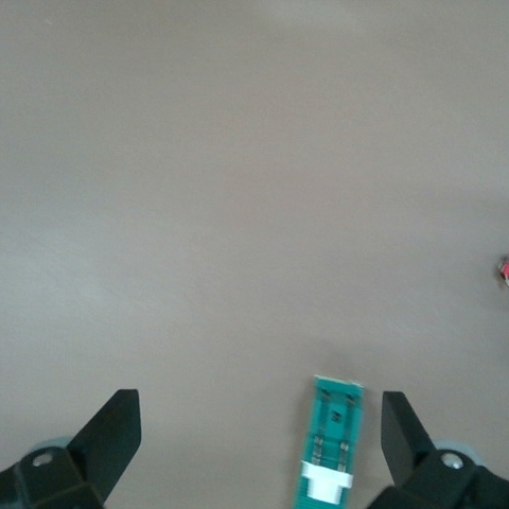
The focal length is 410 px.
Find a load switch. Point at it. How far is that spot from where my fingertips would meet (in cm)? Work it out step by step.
Where the fingertips would meet: pixel (260, 414), depth ≈ 16.4 cm
Load switch: pixel (331, 445), depth ≈ 35.8 cm
Ahead = object depth − fingertip depth = 35.8 − 16.4 = 19.4 cm
Right of the fingertips ≈ 5.0 cm
Down from the fingertips ≈ 10.1 cm
Distance = √(ahead² + right² + down²) = √(19.4² + 5.0² + 10.1²) = 22.4 cm
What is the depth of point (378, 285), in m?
0.431
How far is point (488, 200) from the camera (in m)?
0.449
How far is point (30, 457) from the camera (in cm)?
10.6
